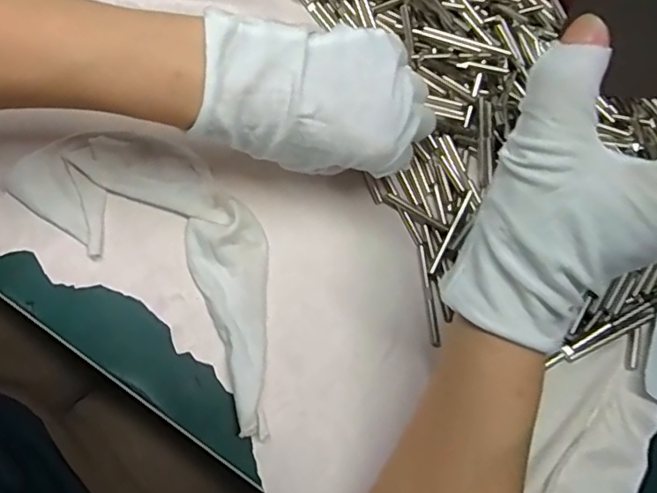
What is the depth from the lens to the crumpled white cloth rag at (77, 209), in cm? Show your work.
Edge pixels: (10, 170), (266, 433)
Real size parallel to the image plane ≈ 20.1 cm
Size in pixels = √((266 − 10)² + (433 − 170)²) = 367 px
Focal length ≈ 540 px
Distance from the camera = focal length × real size ÷ size in pixels = 540 × 20.1 ÷ 367 = 29.6 cm
